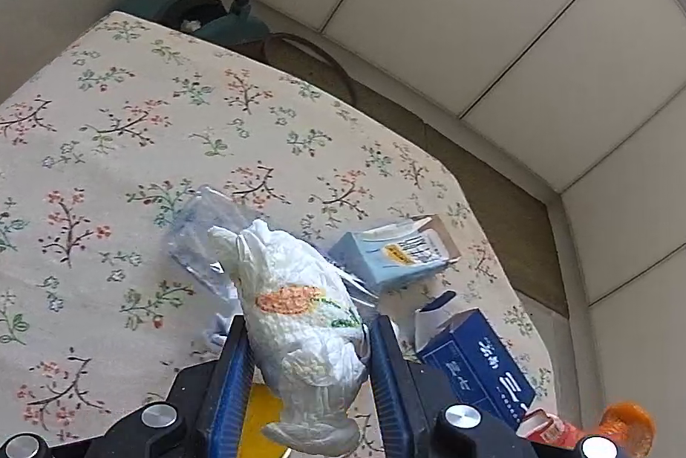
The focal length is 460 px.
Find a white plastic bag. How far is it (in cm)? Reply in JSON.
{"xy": [304, 321], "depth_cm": 11.0}
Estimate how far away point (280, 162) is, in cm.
40.1
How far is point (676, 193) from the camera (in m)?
0.80
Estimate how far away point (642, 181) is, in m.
0.91
